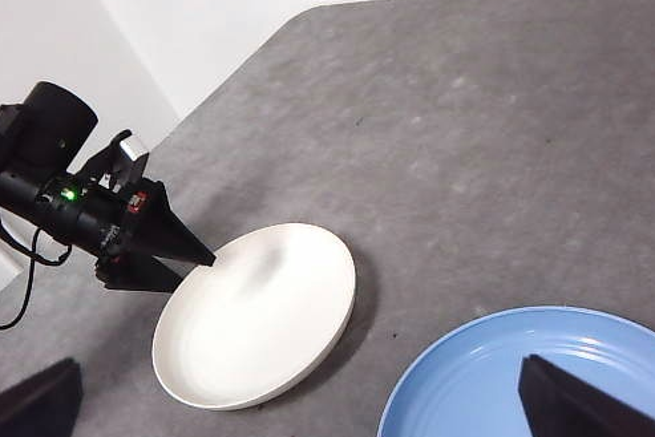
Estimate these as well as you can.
left/right shift for the white plate at (250, 323) = 1.8 inches to the left
side shift to align with the black arm mount at (108, 210) = 6.1 inches to the left
approach-axis distance from the fingertips to the white plate at (250, 323) = 14.8 inches
